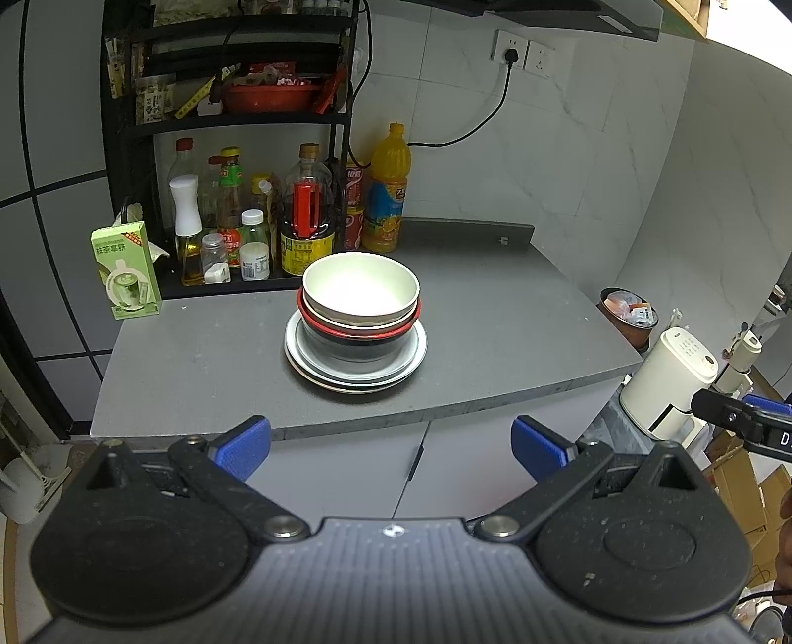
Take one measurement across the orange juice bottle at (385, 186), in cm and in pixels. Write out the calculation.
True span: about 7.1 cm
Endpoints: (370, 184), (405, 189)
Span in pixels = sqrt((405 - 370)^2 + (189 - 184)^2) = 35 px
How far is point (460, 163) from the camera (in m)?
0.791
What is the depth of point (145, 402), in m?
0.415
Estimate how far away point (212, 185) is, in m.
0.575
